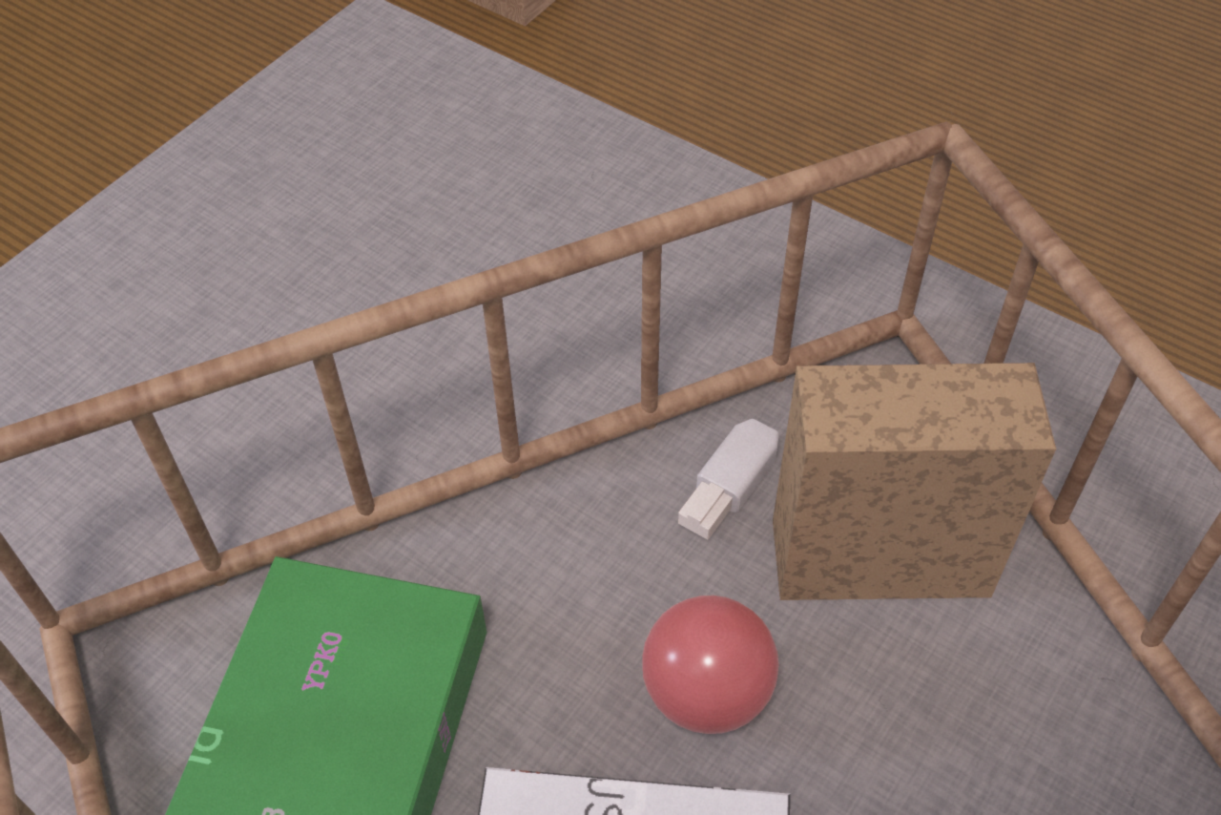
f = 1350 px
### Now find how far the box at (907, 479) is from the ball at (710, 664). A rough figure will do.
The distance separating the ball at (710, 664) and the box at (907, 479) is roughly 0.08 m.

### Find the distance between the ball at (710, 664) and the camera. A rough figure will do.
The camera is separated from the ball at (710, 664) by 0.38 m.

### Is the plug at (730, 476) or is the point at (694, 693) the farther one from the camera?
Comparing how far the plug at (730, 476) and the point at (694, 693) are from the camera, the farther is the plug at (730, 476).

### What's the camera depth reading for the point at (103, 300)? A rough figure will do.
The camera is separated from the point at (103, 300) by 0.51 m.

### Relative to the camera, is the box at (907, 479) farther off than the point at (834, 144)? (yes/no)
no

